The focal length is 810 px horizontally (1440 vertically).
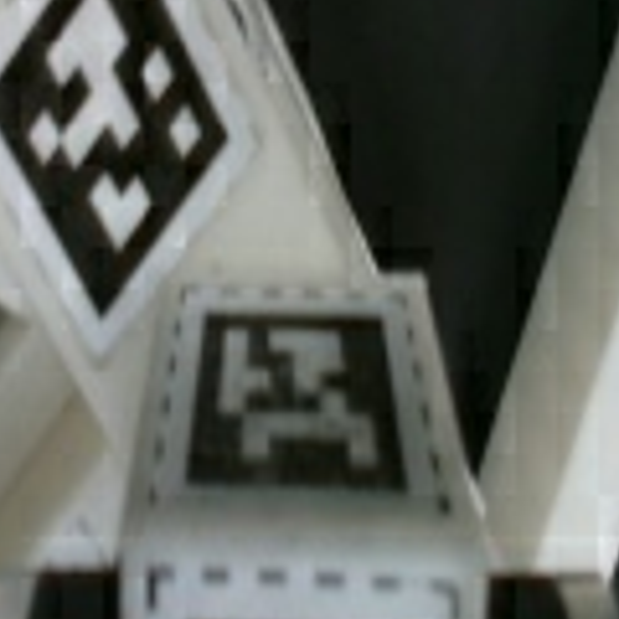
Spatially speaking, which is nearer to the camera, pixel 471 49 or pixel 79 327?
pixel 79 327

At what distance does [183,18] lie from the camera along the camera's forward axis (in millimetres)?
110

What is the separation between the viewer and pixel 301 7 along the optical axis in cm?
18.9

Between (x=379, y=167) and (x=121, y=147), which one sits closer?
(x=121, y=147)

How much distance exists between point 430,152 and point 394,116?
1.1 cm

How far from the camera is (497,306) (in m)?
0.217

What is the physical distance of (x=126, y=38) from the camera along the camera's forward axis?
0.109 metres

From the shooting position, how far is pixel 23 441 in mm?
138

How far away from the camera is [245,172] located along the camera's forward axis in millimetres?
115

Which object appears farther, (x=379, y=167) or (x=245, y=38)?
(x=379, y=167)

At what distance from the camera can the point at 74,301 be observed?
0.115 m

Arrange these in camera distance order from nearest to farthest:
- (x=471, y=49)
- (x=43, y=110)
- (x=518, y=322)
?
(x=43, y=110)
(x=471, y=49)
(x=518, y=322)

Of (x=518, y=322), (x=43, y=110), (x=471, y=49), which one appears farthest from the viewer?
(x=518, y=322)

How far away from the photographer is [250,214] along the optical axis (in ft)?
0.383

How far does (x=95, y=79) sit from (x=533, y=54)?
0.126 m

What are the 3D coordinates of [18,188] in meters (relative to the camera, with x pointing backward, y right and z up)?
(-0.111, -0.041, 0.009)

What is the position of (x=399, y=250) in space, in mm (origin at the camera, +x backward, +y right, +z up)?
(-209, 23, 9)

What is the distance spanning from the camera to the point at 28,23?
10.7 centimetres

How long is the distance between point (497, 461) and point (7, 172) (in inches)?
5.78

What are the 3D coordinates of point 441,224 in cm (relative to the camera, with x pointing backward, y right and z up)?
(-20.9, 3.3, 1.2)

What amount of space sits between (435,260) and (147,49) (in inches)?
4.57

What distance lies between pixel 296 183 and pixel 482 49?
9.6cm
